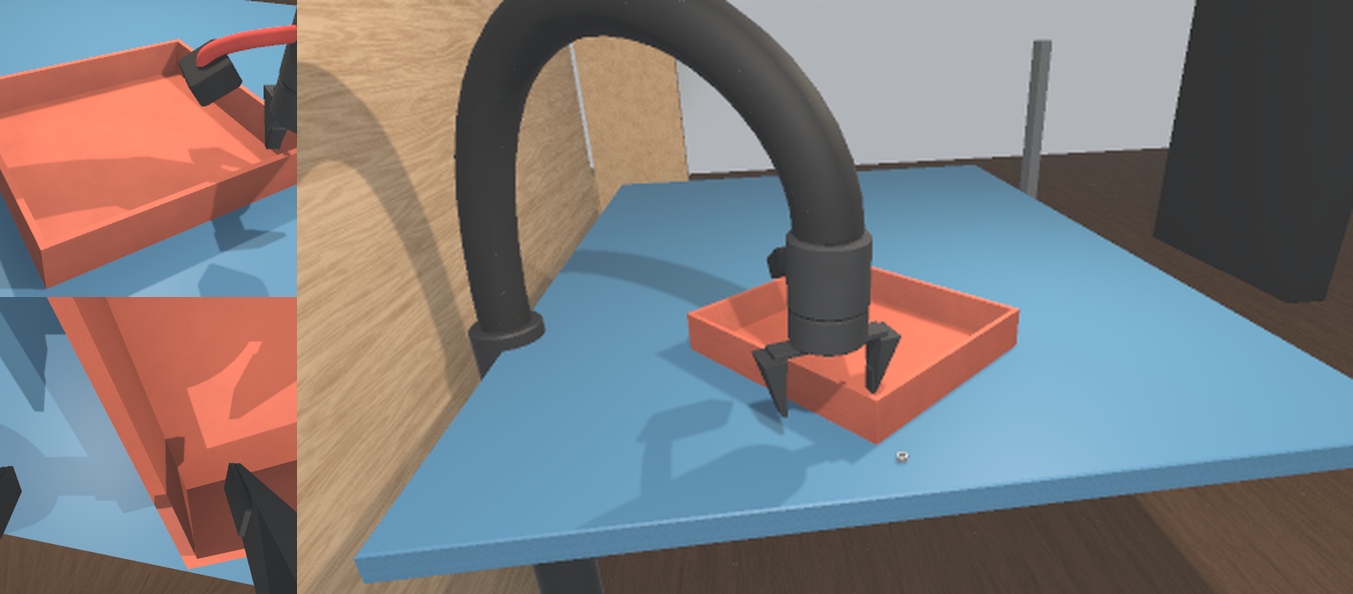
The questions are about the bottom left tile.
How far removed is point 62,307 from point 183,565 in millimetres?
194

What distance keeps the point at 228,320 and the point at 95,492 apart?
116 millimetres

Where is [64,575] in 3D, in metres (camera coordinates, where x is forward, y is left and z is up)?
(1.431, 0.396, -0.614)

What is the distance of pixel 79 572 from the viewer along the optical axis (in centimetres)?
141.6

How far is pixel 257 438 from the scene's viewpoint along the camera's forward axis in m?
0.156

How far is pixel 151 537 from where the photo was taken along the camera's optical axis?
0.205m

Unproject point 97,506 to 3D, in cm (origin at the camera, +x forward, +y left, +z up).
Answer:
(18.8, 3.1, -3.8)

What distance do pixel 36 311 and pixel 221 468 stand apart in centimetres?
11.7

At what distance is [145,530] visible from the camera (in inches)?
7.90

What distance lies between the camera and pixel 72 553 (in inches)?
52.54

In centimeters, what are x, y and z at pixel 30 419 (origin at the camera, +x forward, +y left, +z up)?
(15.3, 6.0, 1.3)

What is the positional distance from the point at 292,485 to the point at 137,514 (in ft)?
0.297

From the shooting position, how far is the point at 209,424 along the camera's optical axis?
15.2 centimetres

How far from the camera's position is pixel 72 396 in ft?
0.480

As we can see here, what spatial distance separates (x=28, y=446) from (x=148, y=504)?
0.077 metres

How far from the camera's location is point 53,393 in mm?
145

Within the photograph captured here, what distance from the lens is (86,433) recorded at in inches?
6.23
